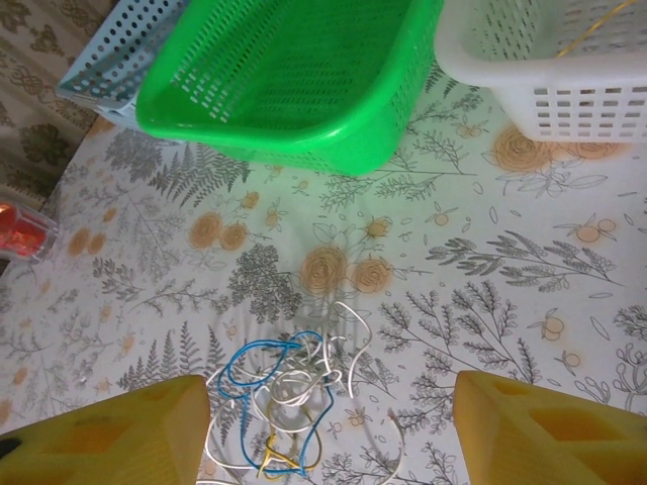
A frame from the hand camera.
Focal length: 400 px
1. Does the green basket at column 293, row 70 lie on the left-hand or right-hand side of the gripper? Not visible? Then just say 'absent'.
Left
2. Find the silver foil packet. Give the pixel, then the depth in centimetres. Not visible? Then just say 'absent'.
absent
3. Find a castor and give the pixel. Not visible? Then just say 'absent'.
absent
